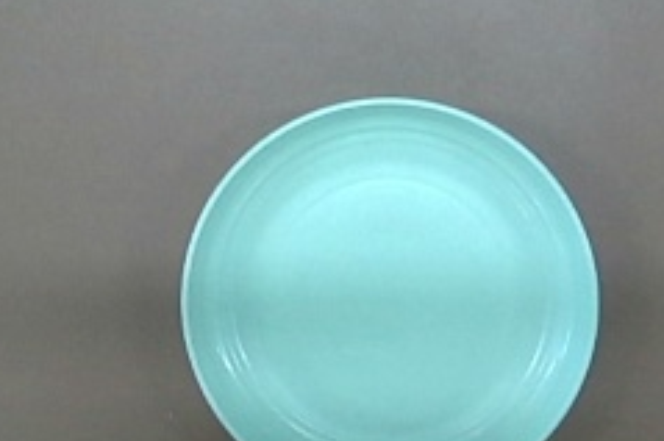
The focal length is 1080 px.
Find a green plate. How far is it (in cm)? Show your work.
Location: (387, 275)
Opposite edges: (181, 303), (595, 303)
Span in the image = 595 − 181 = 414 px
Actual span ≈ 19.6 cm
Depth = focal length × actual span ÷ span in the image = 1080 × 19.6 ÷ 414 = 51.1 cm
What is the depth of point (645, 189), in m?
0.524
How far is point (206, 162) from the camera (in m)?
0.532
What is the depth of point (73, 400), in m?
0.549
